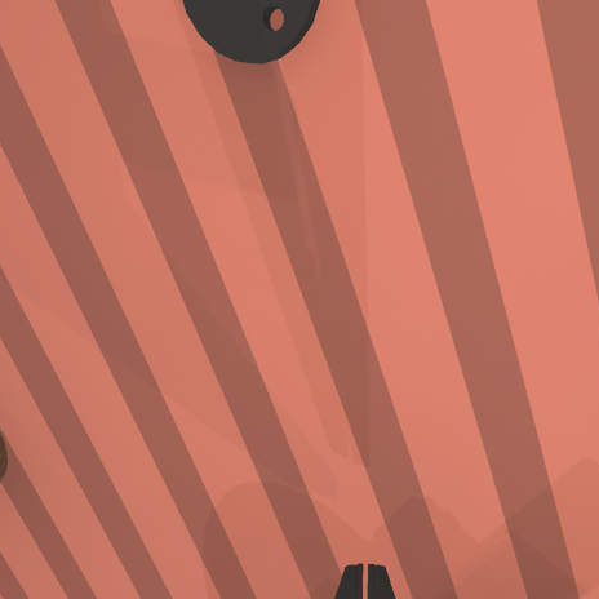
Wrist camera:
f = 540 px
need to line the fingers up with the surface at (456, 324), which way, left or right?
Right.
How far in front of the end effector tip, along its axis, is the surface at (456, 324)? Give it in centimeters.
Approximately 0.8 cm.
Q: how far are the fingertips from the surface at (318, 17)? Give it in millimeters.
Approximately 115 mm.
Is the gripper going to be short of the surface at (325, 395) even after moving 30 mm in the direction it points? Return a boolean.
False
